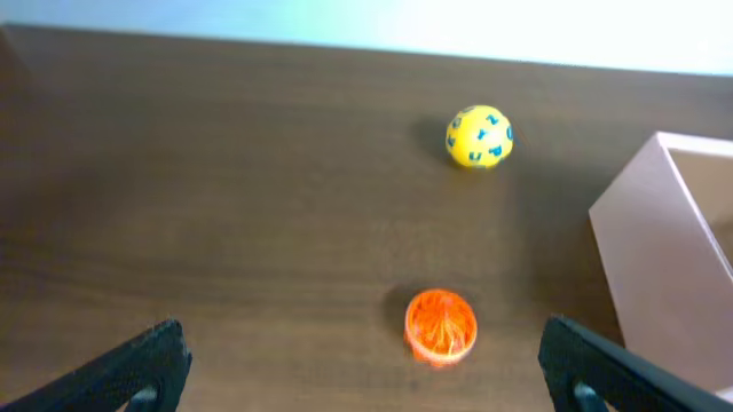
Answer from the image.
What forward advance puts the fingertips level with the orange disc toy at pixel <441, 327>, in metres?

0.129 metres.

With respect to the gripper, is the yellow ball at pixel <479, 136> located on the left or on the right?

Right.

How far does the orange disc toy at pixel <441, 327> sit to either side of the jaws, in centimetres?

Right 5.3 centimetres.

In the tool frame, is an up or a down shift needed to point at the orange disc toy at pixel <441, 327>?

Down.

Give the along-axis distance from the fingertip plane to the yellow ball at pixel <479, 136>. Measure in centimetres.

28.1 centimetres.

